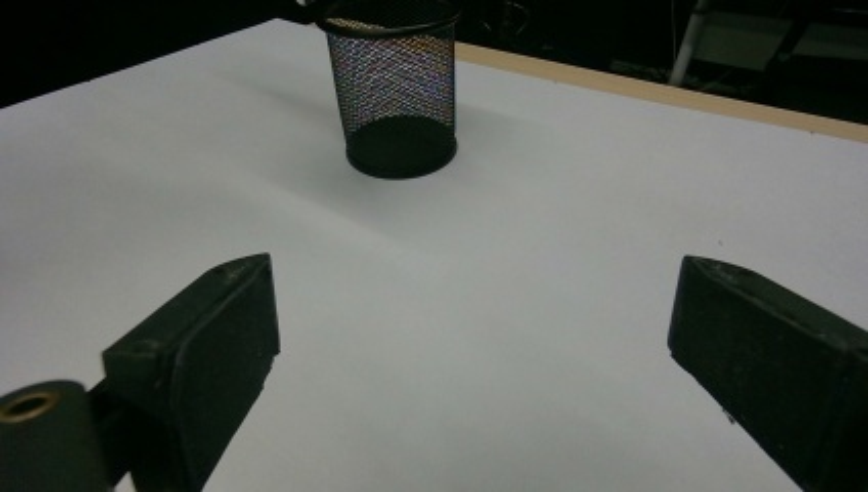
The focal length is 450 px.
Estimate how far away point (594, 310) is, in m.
0.218
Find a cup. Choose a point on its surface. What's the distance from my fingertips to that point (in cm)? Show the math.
Where the fingertips would meet: pixel (468, 271), depth ≈ 11.2 cm
Cup: pixel (396, 87), depth ≈ 26.5 cm
Ahead = object depth - fingertip depth = 26.5 - 11.2 = 15.3 cm
Right of the fingertips ≈ -3.1 cm
Down from the fingertips ≈ -10.1 cm
Straight-line distance = √(ahead² + right² + down²) = √(15.3² + (-3.1)² + (-10.1)²) = 18.6 cm
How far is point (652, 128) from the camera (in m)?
0.346
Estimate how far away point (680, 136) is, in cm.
33.6
